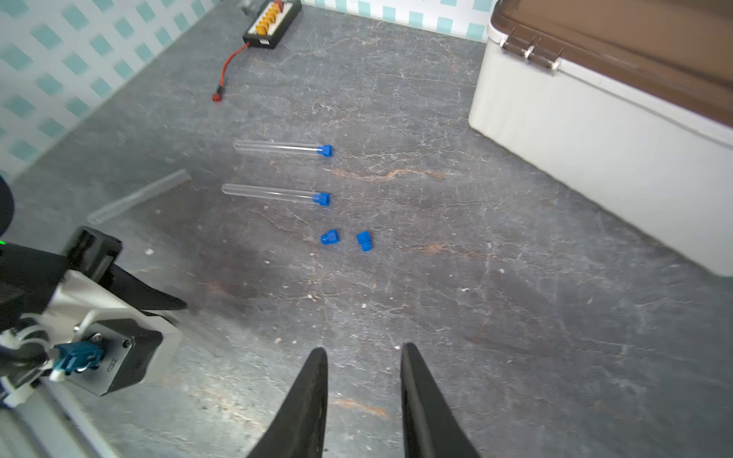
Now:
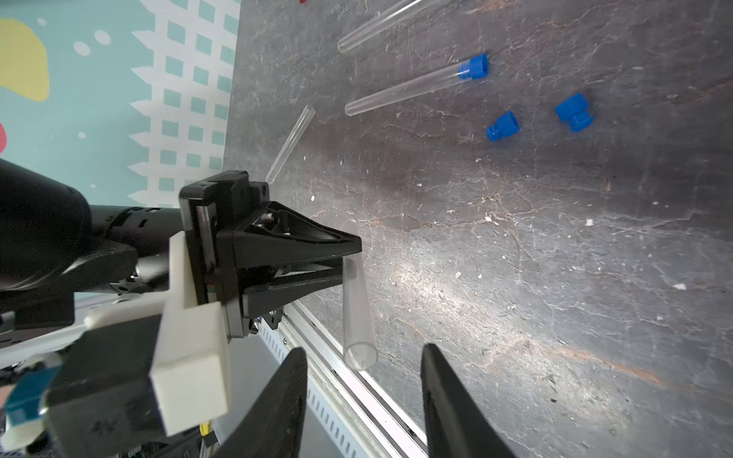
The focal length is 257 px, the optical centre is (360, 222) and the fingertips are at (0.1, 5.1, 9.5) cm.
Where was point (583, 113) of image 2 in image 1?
[367, 242]
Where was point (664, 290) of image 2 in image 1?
[391, 350]
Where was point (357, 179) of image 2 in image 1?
[211, 246]
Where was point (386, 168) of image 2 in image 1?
[243, 243]
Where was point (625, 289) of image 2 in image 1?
[375, 350]
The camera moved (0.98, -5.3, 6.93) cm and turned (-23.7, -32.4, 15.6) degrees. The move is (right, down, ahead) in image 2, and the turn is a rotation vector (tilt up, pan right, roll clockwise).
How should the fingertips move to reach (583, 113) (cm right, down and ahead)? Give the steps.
In image 1: (367, 242)
Lens distortion: small
Corrected for the turn = (367, 242) rotated by (23.7, 32.4, -15.6) degrees = (529, 94)
Disparity in x = 529 - 583 = -54 px
Pixels from centre = 529 - 360 = 169 px
Depth = (focal length · move right - pixels from centre · move ahead) / disparity = (257 · 0.98 - 169 · 6.93) / (-54) = (251.86 - 1171.17) / (-54) = -919.31 / (-54) = 17.0 cm
Right of the camera ≈ 14.8 cm
Down from the camera ≈ -6.7 cm
Offset = (right, down, depth) - fingertips = (14.8, -6.7, 17.0) - (0.1, 5.1, 9.5) = (14.7, -11.8, 7.5) cm
Between the fingers? no
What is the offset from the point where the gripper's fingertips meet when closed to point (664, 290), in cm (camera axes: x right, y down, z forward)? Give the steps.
In image 1: (391, 350)
Lens distortion: small
Corrected for the turn = (391, 350) rotated by (23.7, 32.4, -15.6) degrees = (583, 214)
Disparity in x = 583 - 664 = -81 px
Pixels from centre = 583 - 360 = 223 px
Depth = (focal length · move right - pixels from centre · move ahead) / disparity = (257 · 0.98 - 223 · 6.93) / (-81) = (251.86 - 1545.39) / (-81) = -1293.53 / (-81) = 16.0 cm
Right of the camera ≈ 19.0 cm
Down from the camera ≈ 4.0 cm
Offset = (right, down, depth) - fingertips = (19.0, 4.0, 16.0) - (0.1, 5.1, 9.5) = (18.9, -1.1, 6.5) cm
Between the fingers? no
